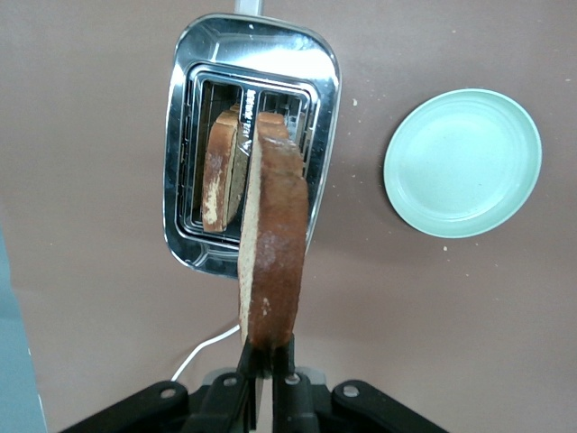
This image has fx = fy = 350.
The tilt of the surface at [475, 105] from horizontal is 24 degrees.
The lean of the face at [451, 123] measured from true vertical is 87 degrees.
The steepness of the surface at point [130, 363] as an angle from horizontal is 0 degrees.
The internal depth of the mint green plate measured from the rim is 2.0 cm.
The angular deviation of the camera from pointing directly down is 20 degrees.
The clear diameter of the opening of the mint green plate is 18.9 cm.
